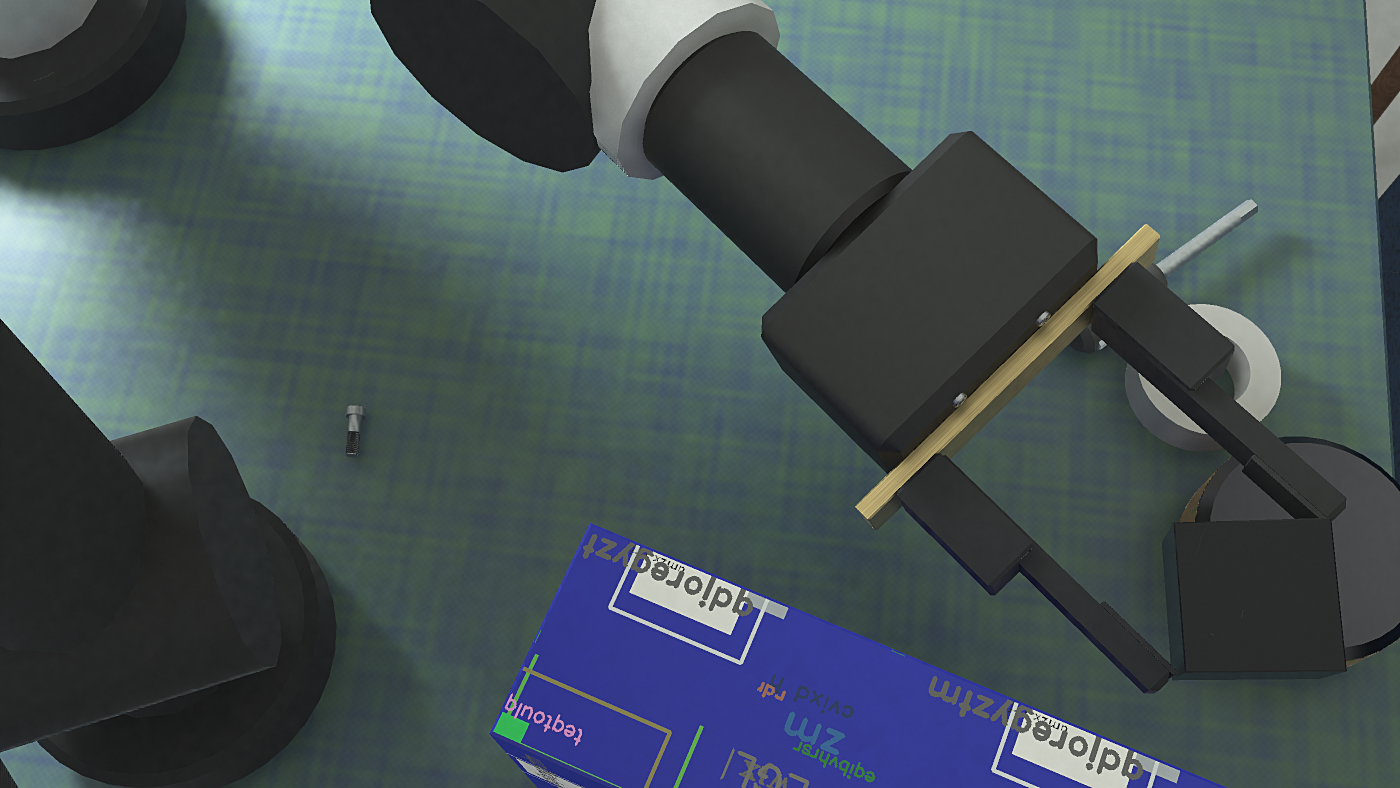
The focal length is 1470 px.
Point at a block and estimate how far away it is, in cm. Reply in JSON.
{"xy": [1253, 600], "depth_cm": 39.5}
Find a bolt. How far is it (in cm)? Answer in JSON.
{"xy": [354, 428], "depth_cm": 58.2}
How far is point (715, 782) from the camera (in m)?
0.341
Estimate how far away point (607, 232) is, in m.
0.621
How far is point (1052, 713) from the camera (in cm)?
54.4
